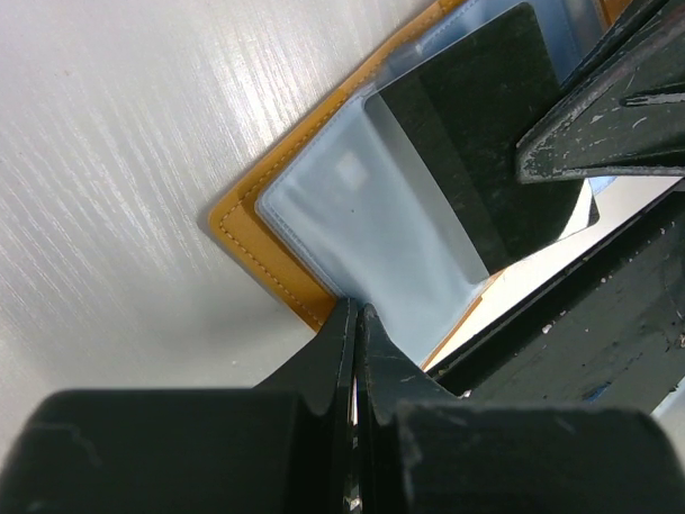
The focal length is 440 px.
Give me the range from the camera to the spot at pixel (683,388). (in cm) 28.9
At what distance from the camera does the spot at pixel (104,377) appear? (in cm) 12.1
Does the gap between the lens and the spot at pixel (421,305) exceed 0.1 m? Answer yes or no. yes
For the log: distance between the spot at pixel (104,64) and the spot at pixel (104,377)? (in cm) 8.1
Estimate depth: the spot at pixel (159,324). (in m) 0.125
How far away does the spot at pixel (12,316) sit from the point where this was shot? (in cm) 10.8
